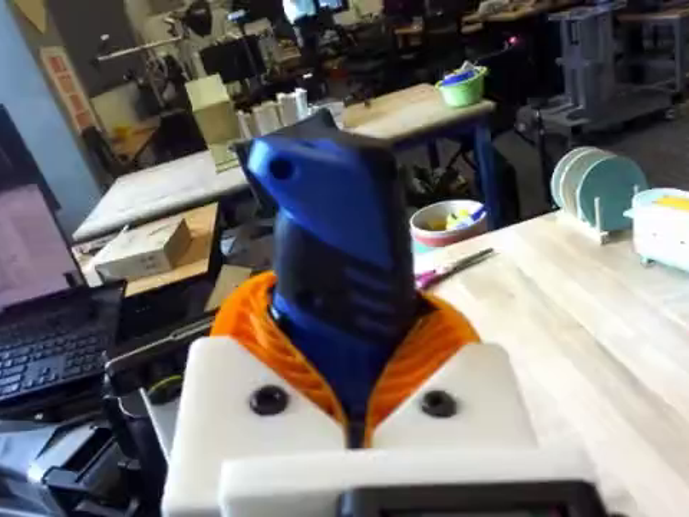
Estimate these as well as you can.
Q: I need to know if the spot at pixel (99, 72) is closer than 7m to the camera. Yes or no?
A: Yes
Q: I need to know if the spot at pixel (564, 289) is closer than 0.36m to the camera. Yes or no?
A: No
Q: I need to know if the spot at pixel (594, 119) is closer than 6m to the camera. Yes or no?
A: Yes
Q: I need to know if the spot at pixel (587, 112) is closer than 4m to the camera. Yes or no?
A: Yes
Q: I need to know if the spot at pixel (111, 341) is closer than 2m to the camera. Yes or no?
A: Yes
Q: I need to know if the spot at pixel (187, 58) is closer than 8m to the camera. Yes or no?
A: Yes
